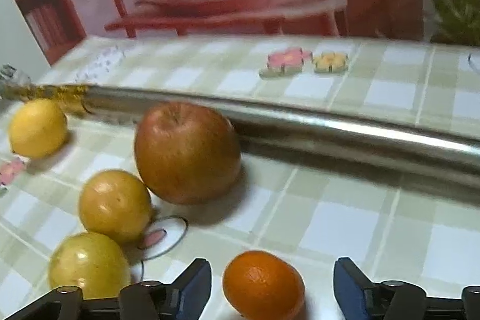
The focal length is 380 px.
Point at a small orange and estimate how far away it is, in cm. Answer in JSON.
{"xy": [264, 295], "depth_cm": 14.9}
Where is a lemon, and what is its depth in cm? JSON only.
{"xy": [38, 127], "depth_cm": 30.5}
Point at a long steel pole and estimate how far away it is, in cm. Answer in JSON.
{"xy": [391, 141], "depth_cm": 20.4}
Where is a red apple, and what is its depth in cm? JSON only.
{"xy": [187, 159], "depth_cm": 21.1}
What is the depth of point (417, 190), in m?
0.203
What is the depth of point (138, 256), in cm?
22.1
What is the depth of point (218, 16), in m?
0.598
